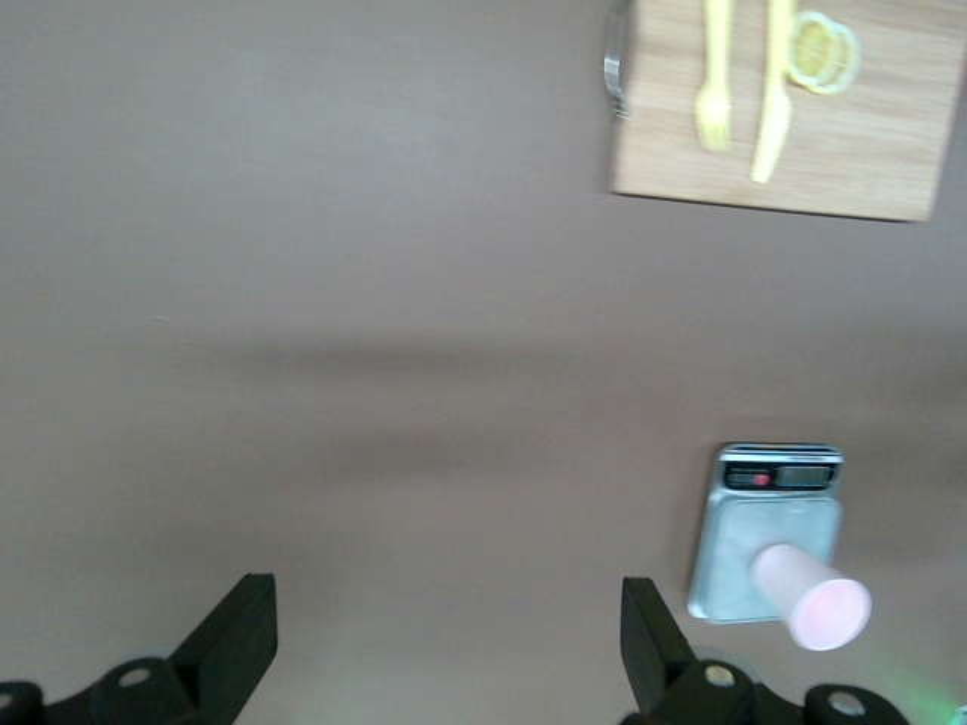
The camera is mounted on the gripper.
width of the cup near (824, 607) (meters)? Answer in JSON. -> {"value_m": 0.070}
